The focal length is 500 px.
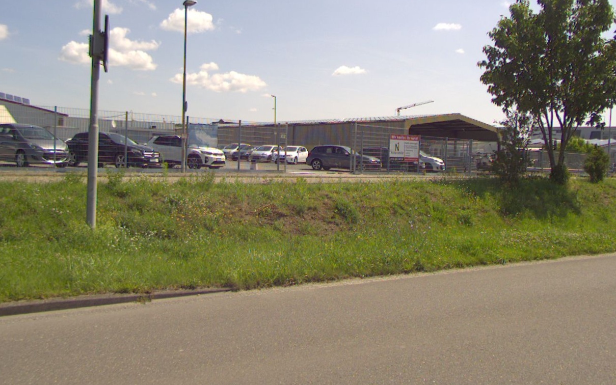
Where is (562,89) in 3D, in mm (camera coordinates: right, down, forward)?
(8066, -3191, 16739)

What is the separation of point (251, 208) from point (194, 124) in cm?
1121

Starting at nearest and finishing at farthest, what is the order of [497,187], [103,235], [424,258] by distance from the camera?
[103,235] → [424,258] → [497,187]

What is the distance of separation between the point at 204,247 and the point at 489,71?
1371cm

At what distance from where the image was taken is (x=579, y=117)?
16.8 meters

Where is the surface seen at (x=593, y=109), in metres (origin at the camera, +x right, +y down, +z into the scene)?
(8.72, -2.48, 16.24)

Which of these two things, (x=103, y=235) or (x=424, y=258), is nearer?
(x=103, y=235)

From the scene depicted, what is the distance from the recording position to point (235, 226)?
8.81m

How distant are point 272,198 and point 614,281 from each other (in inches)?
227

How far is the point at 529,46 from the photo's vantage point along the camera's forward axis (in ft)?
55.0

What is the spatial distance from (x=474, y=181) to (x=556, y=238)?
5.55 metres

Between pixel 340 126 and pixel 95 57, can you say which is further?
pixel 340 126

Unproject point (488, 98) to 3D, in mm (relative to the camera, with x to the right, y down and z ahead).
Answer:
(6166, -3118, 17784)

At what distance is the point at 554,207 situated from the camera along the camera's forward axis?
14715 millimetres

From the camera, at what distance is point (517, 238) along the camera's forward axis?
9.40 meters

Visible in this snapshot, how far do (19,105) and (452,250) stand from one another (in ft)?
223

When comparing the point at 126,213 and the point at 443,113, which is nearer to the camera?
the point at 126,213

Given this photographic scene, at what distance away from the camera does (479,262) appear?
308 inches

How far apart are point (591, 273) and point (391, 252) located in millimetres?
2732

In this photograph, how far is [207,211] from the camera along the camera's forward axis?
349 inches

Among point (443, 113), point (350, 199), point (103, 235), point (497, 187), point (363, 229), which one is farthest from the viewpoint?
point (443, 113)

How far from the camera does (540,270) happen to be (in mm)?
7446

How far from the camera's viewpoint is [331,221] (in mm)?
10371
